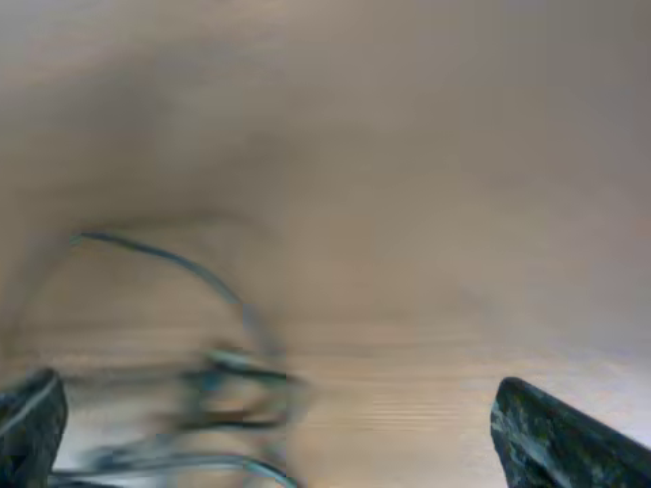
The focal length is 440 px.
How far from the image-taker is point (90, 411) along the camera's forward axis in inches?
12.21

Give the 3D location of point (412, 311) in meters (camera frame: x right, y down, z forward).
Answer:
(0.053, 0.041, 0.279)

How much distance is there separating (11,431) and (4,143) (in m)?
0.416

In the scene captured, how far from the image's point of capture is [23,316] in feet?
1.113

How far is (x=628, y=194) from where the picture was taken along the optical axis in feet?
0.878

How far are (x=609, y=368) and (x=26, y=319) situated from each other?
40.7 centimetres

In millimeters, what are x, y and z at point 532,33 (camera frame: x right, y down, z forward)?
(133, -137, 298)

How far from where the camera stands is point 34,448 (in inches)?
3.05

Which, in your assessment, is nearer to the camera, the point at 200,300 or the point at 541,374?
the point at 541,374

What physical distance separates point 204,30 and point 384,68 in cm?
15.7

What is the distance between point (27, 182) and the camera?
366 mm

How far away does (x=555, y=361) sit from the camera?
258 millimetres

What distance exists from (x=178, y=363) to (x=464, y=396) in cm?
18.8

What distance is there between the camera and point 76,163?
1.174 ft

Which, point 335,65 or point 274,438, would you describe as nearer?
point 274,438

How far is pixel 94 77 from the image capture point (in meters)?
0.372
